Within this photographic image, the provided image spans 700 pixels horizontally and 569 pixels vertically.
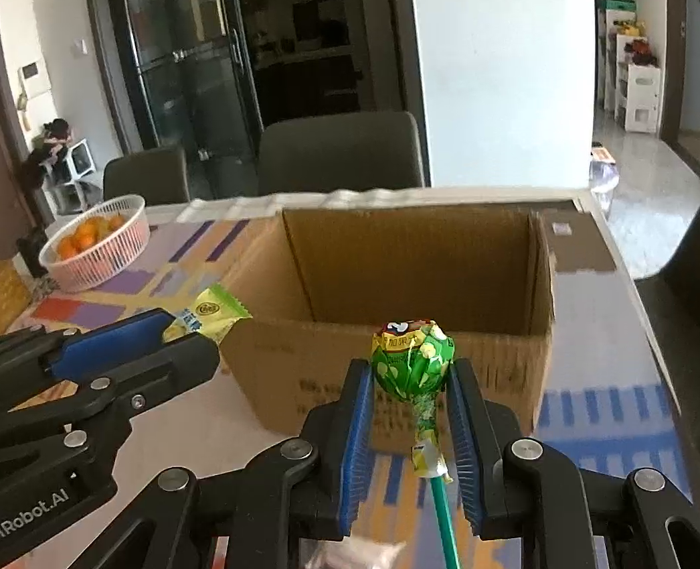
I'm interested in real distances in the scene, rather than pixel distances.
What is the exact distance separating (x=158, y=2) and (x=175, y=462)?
6.485 feet

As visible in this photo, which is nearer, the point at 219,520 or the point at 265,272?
the point at 219,520

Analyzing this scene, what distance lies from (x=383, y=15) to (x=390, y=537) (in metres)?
1.573

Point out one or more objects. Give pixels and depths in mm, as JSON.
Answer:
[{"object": "green lollipop", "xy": [414, 365], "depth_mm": 114}]

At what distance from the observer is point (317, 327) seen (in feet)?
0.809

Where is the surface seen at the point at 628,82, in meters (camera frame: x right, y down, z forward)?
(2.252, -1.669, 2.525)

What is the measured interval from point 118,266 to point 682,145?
365.7 cm

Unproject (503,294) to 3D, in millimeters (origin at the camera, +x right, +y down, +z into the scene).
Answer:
(141, 10, 361)

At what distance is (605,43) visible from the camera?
2.894 meters

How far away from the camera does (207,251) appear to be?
686 mm

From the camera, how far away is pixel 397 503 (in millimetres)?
294

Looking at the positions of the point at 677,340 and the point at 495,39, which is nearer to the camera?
the point at 677,340

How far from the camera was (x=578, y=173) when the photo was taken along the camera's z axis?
1.313 metres

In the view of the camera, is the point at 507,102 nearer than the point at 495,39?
No

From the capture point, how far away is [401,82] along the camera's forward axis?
4.530 ft

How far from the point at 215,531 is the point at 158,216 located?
0.923m

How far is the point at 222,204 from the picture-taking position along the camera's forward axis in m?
0.837

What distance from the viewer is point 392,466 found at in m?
0.322
